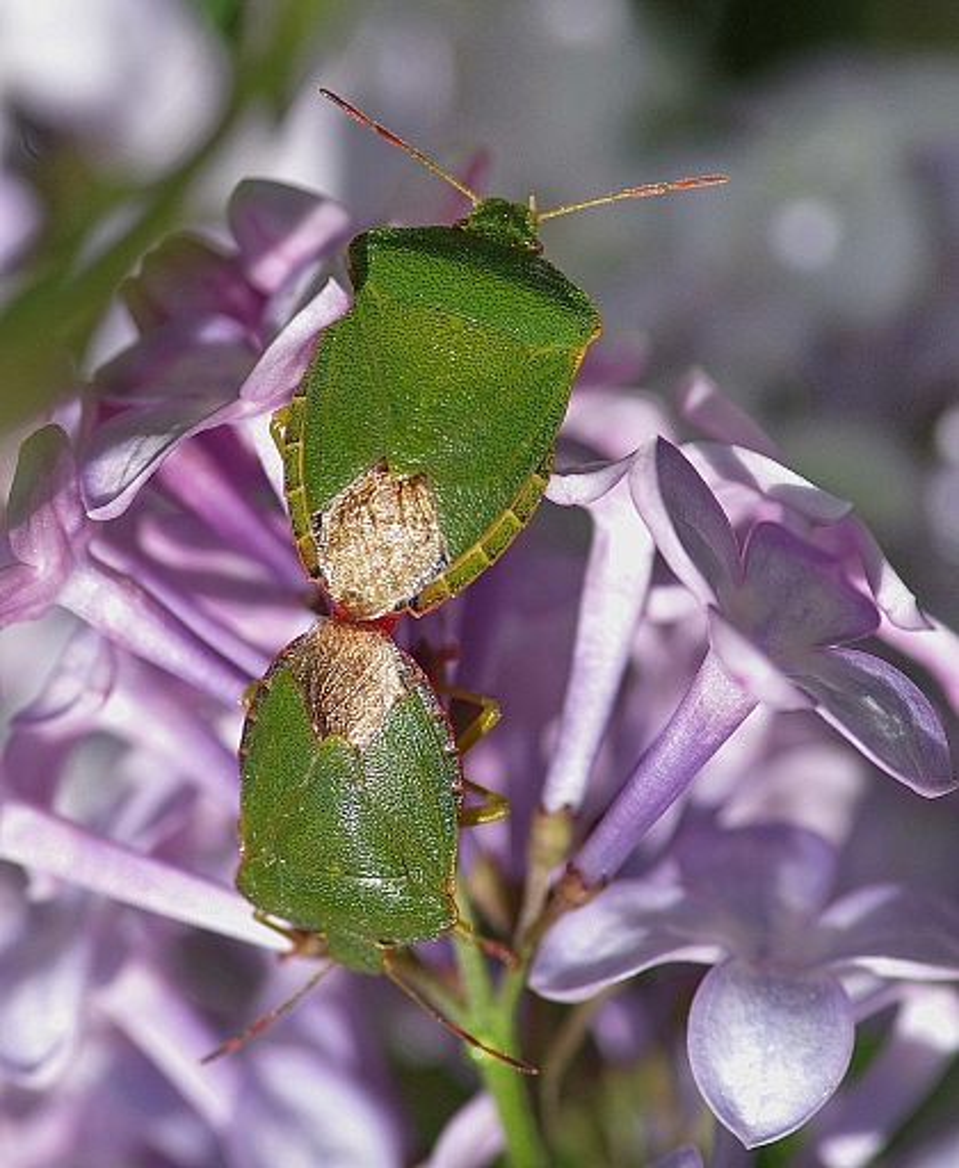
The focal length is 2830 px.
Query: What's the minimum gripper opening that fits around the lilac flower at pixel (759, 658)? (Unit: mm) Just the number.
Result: 12
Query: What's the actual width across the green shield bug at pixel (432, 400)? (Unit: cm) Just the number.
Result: 0.7
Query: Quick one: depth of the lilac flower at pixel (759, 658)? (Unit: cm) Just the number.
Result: 7.7
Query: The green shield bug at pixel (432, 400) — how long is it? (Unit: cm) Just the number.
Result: 1.3
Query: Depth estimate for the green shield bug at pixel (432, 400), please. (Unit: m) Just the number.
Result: 0.084
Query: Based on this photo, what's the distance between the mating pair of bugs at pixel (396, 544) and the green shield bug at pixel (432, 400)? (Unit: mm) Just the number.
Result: 4
